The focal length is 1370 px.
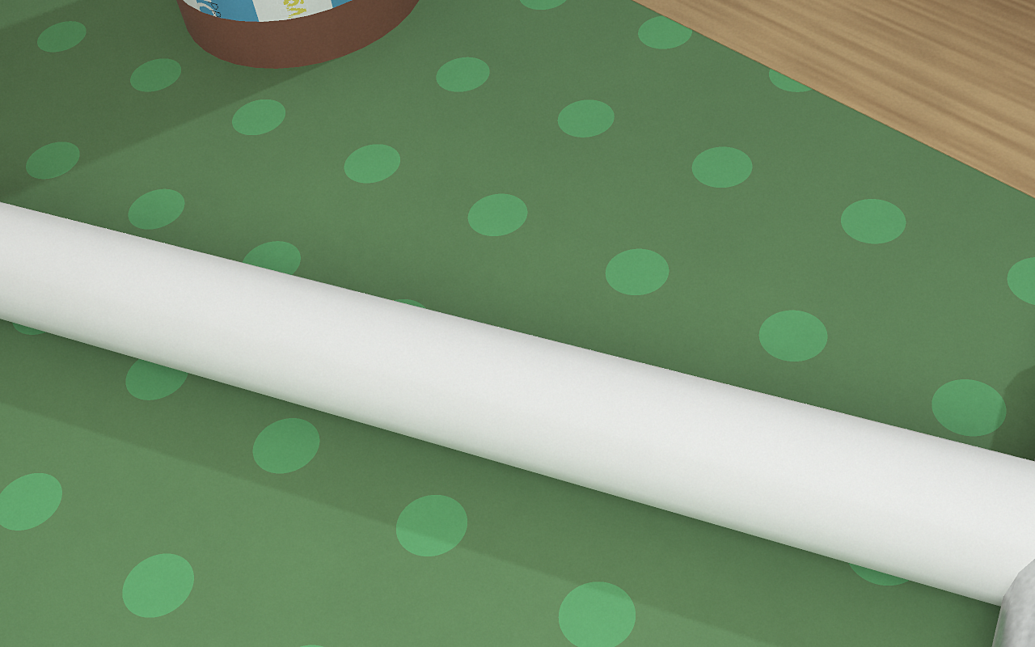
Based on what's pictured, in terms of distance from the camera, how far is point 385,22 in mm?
359

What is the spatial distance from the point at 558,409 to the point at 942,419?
0.248 feet

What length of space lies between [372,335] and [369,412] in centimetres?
1.5

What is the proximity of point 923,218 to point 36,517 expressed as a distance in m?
0.194

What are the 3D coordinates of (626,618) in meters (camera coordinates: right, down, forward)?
(0.019, 0.052, 0.242)

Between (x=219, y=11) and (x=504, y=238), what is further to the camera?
(x=219, y=11)

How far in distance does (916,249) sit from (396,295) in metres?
0.111

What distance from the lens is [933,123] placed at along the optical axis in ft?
1.033

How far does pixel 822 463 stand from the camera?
0.229 m

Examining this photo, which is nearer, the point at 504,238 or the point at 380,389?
the point at 380,389

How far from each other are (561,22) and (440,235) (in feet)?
0.262

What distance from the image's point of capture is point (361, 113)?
34.2cm

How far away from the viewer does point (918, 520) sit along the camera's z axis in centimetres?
22.3

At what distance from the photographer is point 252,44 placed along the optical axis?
353 millimetres

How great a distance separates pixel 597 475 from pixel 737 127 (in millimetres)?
112

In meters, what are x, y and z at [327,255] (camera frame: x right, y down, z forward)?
(-0.043, -0.015, 0.310)

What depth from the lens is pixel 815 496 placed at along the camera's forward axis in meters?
0.229

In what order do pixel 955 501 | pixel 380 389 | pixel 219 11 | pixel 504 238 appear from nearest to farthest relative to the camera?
pixel 955 501, pixel 380 389, pixel 504 238, pixel 219 11

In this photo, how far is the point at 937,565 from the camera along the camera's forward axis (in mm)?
224

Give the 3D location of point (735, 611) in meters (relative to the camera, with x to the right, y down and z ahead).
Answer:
(0.038, 0.050, 0.240)

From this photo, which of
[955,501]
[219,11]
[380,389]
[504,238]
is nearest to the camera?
[955,501]

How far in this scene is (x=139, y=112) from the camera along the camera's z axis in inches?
13.88
